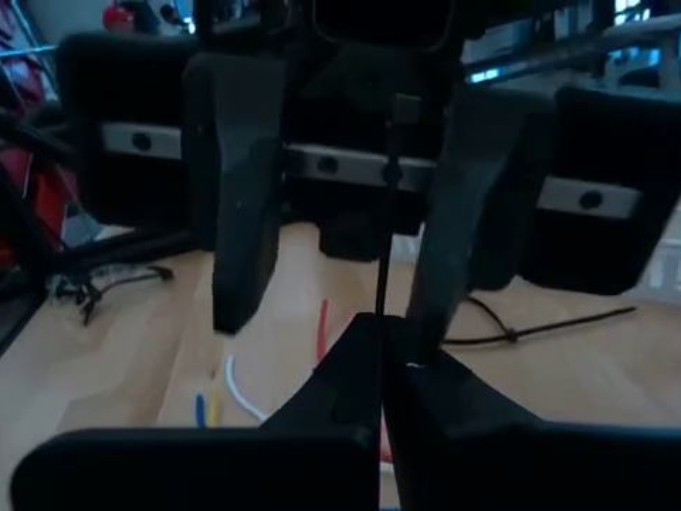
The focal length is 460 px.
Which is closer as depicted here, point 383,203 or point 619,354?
point 383,203

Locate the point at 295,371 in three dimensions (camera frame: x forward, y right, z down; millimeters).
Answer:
(341, -33, 85)

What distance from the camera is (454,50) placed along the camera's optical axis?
154 mm

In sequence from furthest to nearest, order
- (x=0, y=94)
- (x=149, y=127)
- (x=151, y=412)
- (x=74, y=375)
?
(x=0, y=94) → (x=74, y=375) → (x=151, y=412) → (x=149, y=127)

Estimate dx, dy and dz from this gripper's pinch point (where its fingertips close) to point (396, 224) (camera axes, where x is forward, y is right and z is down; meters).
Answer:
(0.055, 0.012, -0.029)

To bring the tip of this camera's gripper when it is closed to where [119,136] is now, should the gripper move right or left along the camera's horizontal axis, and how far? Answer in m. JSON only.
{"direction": "left", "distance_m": 0.080}

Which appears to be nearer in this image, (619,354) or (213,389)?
(619,354)

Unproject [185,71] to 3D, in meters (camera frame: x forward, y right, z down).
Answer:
(0.129, -0.044, -0.052)

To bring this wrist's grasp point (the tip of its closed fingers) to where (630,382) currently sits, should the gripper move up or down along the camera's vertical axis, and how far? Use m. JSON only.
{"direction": "down", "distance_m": 0.055}

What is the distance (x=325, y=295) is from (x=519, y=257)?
28.1 cm

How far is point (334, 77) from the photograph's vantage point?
150 millimetres

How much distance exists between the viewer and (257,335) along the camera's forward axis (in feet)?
1.272

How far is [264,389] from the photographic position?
1.091 feet

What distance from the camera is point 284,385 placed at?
0.331m

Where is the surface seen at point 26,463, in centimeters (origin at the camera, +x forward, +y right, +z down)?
(3.6, -2.5, 1.7)

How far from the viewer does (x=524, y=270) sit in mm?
156

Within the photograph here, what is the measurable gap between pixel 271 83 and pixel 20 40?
9.545ft

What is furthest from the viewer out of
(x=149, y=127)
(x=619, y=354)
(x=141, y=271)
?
(x=141, y=271)

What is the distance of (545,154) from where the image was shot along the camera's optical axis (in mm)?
132

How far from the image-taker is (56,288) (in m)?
0.491

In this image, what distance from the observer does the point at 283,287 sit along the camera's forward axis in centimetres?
44.5

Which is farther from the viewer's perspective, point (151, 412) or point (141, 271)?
point (141, 271)

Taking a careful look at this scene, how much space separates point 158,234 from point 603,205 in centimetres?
52.7

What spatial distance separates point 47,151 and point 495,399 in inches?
22.27

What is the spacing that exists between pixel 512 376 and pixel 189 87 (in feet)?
0.834

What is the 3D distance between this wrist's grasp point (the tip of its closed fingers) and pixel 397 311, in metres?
0.267

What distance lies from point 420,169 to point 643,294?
25.7cm
